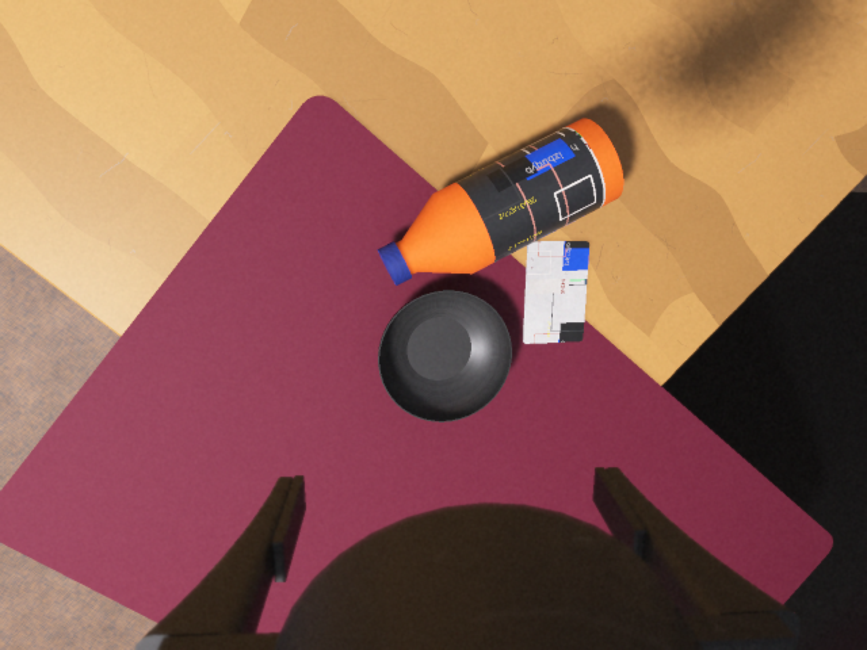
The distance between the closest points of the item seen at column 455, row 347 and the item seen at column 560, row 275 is 3 cm.
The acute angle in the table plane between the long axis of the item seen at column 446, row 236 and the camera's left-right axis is 26 deg.
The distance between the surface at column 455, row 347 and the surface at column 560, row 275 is 11 cm.
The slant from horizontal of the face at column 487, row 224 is 2 deg.
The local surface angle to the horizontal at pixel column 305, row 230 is 0 deg.
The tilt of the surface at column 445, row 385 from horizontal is 23 deg.
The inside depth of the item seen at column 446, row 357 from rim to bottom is 3 cm.
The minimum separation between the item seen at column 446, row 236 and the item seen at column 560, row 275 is 2 cm.
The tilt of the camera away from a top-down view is 17 deg.
